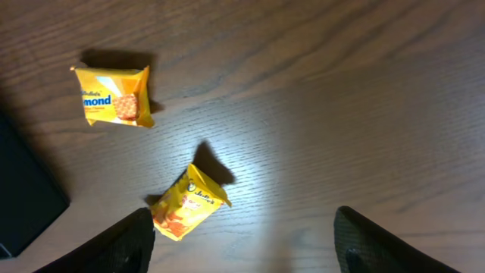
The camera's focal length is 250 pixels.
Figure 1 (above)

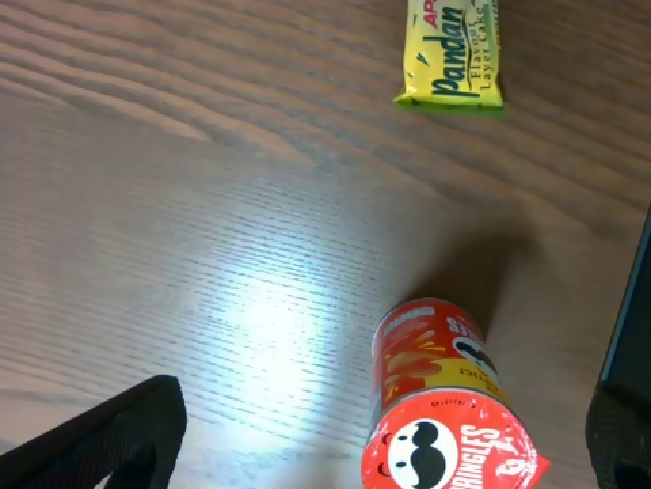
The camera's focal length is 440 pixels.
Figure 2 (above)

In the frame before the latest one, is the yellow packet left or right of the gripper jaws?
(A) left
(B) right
(A)

